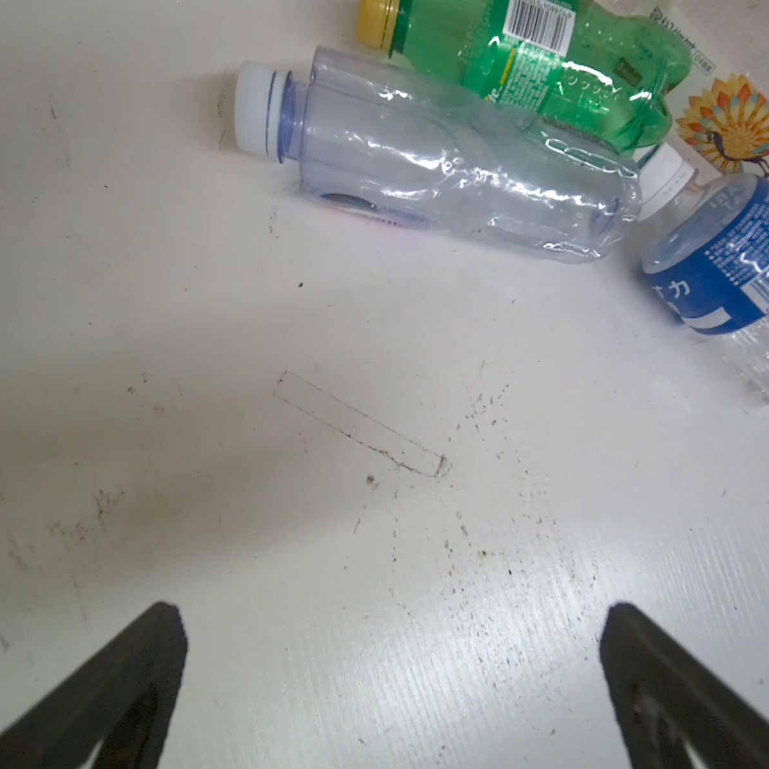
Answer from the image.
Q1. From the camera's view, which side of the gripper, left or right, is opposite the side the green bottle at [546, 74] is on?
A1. left

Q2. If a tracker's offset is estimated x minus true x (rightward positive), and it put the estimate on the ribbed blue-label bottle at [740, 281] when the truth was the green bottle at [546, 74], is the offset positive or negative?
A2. positive

